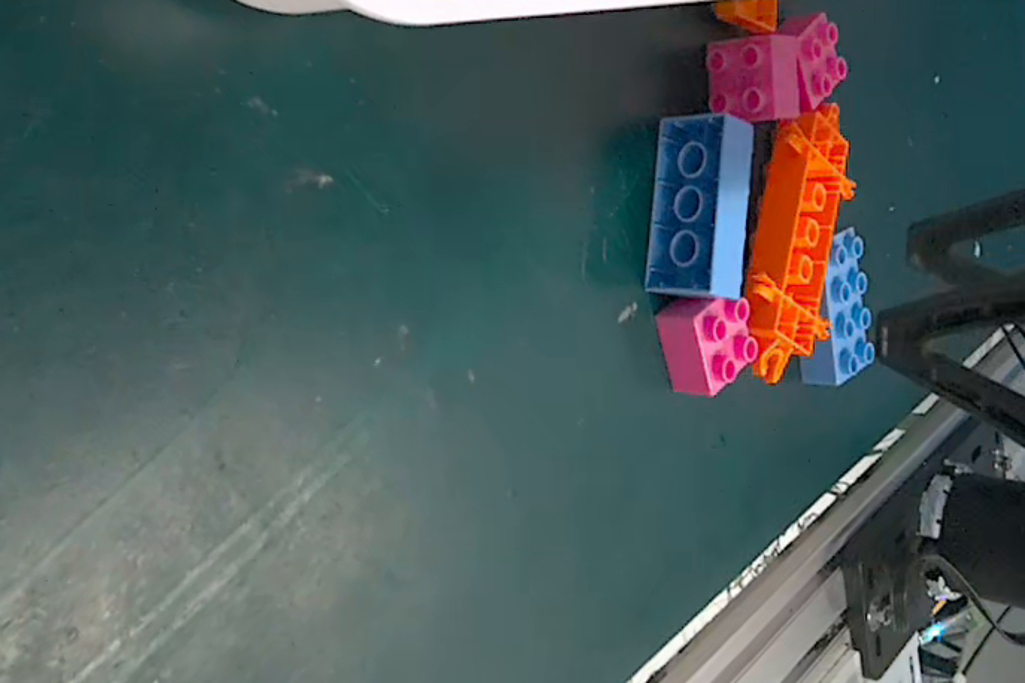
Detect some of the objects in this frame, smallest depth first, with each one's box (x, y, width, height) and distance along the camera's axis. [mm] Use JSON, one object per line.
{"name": "blue toy brick", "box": [645, 113, 108, 187], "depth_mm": 375}
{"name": "pink toy brick", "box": [656, 300, 105, 97], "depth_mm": 384}
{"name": "pink toy brick", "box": [706, 33, 103, 89], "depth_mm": 398}
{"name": "orange toy brick", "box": [746, 104, 110, 279], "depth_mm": 434}
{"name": "pink toy brick", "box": [779, 13, 70, 99], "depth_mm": 448}
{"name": "blue toy brick", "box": [803, 227, 73, 159], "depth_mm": 456}

